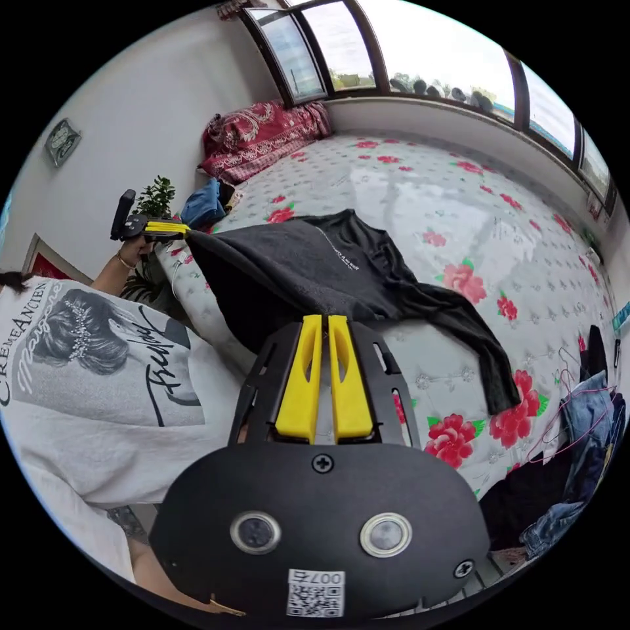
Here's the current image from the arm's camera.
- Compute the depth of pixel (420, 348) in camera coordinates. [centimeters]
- It's about 35.5 cm away.
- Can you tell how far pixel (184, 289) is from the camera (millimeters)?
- That's 654 mm.
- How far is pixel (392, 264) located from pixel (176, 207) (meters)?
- Close to 1.742 m.
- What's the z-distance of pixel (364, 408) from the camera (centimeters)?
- About 6.5 cm.
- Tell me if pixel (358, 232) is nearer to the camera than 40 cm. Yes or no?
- no
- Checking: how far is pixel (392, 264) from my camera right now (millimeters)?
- Maybe 438 mm.
